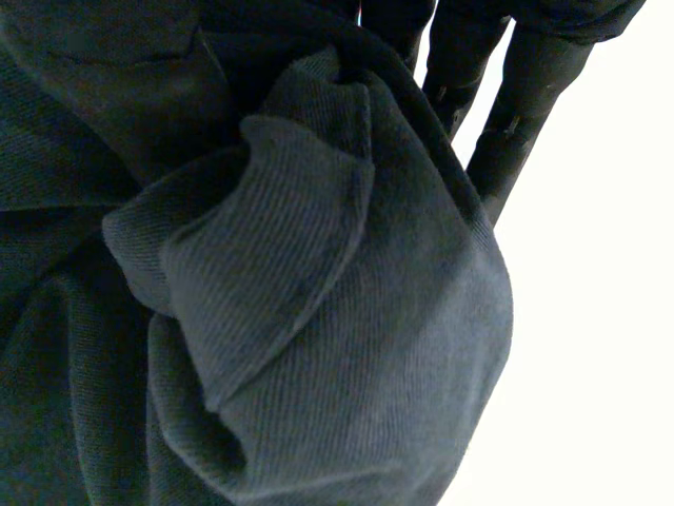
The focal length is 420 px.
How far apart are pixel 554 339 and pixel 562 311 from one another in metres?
0.038

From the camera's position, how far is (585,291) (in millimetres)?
524

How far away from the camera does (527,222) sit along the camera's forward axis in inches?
21.74

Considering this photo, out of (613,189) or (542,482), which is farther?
(613,189)

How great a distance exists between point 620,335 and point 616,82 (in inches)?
14.56

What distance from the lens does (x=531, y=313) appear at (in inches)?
20.46

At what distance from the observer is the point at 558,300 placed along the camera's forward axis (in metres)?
0.522

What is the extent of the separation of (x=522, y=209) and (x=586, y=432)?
0.925 ft

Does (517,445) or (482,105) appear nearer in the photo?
(517,445)

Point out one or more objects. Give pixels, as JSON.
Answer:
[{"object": "garment", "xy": [295, 295]}]

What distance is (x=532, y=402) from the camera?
49.1 centimetres

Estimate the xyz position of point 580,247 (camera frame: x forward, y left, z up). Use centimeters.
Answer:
(54.0, -32.4, 0.3)

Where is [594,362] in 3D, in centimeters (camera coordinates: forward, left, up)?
(50.0, -31.8, -13.7)

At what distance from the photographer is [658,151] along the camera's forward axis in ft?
1.875

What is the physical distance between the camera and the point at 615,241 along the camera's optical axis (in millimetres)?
540

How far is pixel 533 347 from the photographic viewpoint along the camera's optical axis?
20.03 inches

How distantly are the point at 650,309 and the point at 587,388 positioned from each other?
132 millimetres
